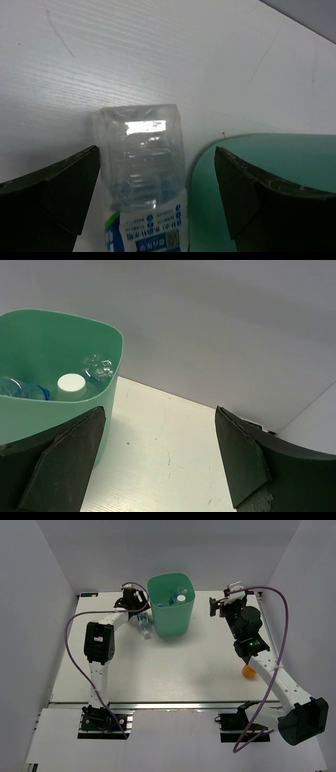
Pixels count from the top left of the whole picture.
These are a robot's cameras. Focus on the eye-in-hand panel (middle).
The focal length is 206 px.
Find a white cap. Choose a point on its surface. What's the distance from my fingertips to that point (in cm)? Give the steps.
Where the fingertips would meet: at (159, 411), depth: about 14.9 cm
White cap: at (71, 384), depth: about 30.7 cm
Forward = object depth - fingertip depth = 30.7 - 14.9 = 15.8 cm
Right of the fingertips: about -13.9 cm
Down from the fingertips: about -2.4 cm
Total distance = sqrt(forward^2 + right^2 + down^2) = sqrt(15.8^2 + (-13.9)^2 + (-2.4)^2) = 21.2 cm
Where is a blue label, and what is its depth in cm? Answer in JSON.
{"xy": [46, 393], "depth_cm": 43.1}
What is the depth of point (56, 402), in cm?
24.6
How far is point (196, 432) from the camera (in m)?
0.59
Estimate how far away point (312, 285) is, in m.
0.40
